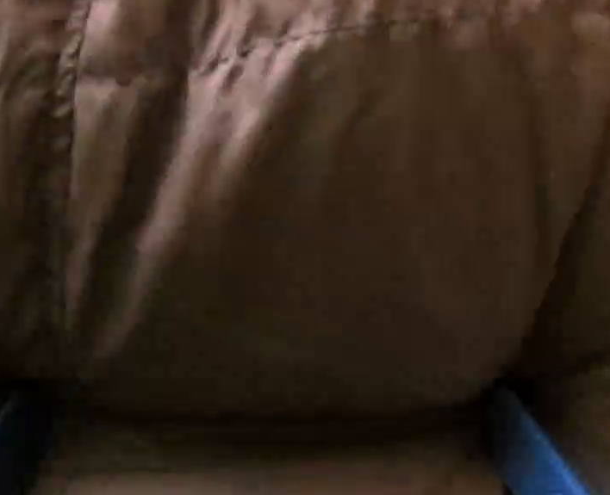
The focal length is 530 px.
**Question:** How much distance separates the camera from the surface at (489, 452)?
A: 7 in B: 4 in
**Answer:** B

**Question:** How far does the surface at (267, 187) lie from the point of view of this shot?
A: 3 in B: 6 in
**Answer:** A

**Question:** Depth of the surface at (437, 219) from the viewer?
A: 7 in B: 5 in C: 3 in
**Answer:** C

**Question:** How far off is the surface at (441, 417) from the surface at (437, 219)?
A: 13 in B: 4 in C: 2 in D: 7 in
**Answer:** C

